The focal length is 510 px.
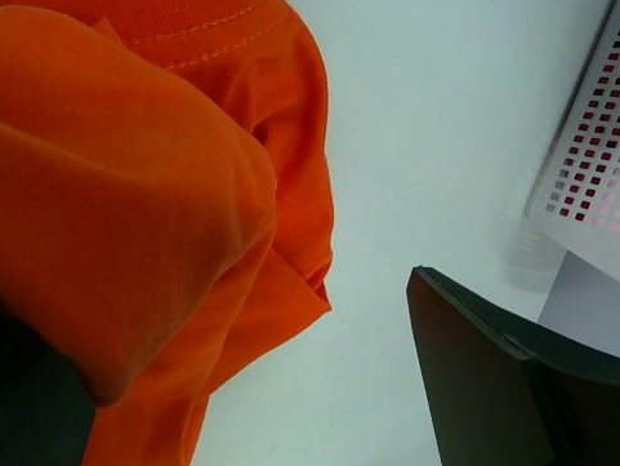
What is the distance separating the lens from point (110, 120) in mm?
91

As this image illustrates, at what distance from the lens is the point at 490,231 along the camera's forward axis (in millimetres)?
418

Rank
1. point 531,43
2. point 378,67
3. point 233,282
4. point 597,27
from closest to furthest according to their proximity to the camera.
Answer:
1. point 233,282
2. point 378,67
3. point 531,43
4. point 597,27

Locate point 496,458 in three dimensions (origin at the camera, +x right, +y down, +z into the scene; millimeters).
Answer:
(33, 40, 91)

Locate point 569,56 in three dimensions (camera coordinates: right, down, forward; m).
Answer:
(0.210, -0.144, 0.414)

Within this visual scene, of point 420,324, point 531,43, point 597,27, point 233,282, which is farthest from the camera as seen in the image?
point 597,27

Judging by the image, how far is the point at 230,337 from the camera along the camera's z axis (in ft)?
0.632

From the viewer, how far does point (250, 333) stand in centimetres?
20.0

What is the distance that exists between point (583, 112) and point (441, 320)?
392mm

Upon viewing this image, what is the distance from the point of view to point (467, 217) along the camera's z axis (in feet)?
1.229

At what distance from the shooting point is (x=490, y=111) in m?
0.343

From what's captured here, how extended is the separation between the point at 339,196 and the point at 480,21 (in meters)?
0.141

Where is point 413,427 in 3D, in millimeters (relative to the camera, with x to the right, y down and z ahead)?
(89, 169, 447)

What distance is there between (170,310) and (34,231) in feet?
0.103

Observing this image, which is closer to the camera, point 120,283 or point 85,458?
point 120,283

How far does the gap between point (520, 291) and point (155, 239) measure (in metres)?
0.519

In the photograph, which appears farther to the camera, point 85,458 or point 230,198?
point 85,458

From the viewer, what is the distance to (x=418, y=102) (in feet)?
0.903

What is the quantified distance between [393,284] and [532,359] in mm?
246

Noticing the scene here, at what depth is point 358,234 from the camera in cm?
27.7

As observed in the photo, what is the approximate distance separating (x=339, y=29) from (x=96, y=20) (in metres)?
0.114

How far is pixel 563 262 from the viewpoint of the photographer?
0.637m

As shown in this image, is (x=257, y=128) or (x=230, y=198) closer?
(x=230, y=198)
